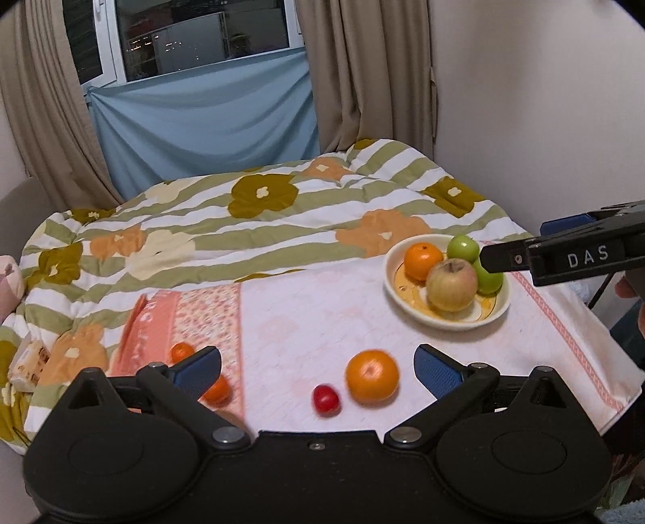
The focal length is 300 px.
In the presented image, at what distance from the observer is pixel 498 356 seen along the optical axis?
32.9 cm

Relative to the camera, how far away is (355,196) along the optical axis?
96.3 centimetres

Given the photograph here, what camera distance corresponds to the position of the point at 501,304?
0.363 metres

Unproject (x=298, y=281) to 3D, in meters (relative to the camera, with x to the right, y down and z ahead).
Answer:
(-0.029, 0.003, 0.469)

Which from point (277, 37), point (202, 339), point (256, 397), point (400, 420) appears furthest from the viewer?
point (277, 37)

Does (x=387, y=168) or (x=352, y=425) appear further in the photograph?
(x=387, y=168)

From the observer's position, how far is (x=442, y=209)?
2.971 feet

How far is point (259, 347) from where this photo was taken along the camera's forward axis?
38.2 centimetres

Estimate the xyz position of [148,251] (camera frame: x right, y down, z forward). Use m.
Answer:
(-0.567, -0.095, 0.892)

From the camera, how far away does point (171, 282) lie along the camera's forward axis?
79.8 cm

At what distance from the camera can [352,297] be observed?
0.434 m

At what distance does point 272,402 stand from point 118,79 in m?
1.644

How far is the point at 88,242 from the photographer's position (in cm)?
86.6

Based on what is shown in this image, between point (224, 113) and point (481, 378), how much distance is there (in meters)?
1.585

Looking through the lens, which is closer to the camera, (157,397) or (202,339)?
(157,397)

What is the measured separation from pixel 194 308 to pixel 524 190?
1179 mm

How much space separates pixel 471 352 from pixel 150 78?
5.417 feet

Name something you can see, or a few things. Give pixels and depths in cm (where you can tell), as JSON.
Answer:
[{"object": "quilt", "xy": [257, 226], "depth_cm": 92.1}, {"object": "white cloth", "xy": [306, 307], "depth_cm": 42.7}, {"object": "pink towel", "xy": [194, 315], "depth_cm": 43.5}, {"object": "small red fruit", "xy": [325, 399], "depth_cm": 29.6}, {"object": "plate", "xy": [405, 298]}, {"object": "reddish apple", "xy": [450, 284], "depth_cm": 34.9}]
